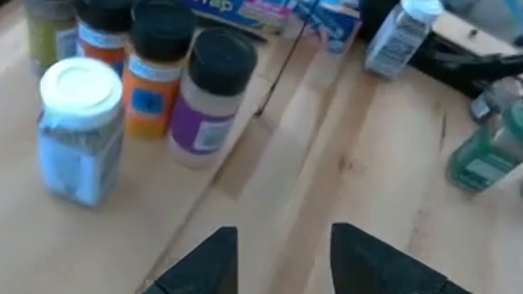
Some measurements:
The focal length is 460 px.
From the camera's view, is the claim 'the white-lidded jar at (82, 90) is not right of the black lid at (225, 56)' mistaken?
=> No
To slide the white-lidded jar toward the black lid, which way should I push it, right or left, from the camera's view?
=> Right
